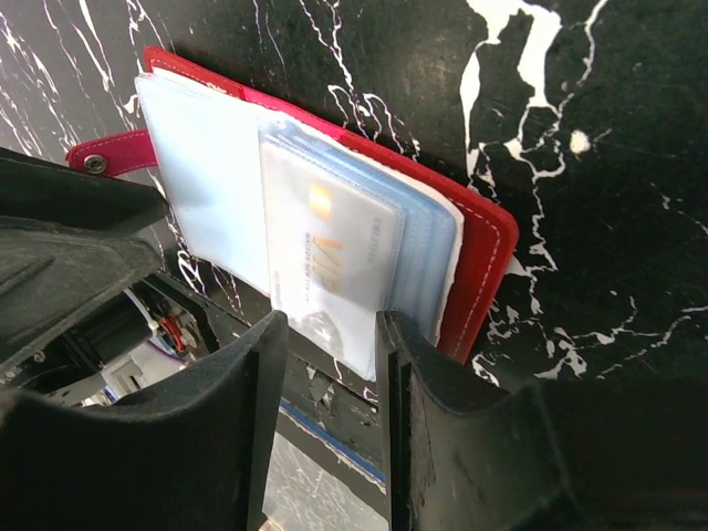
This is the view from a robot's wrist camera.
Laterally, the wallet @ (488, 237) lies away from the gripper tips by 1.6 inches right.
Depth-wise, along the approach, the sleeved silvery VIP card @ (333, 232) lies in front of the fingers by 0.6 inches.
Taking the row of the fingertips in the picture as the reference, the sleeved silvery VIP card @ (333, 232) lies above it.
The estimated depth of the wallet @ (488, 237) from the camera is 4.3 inches.
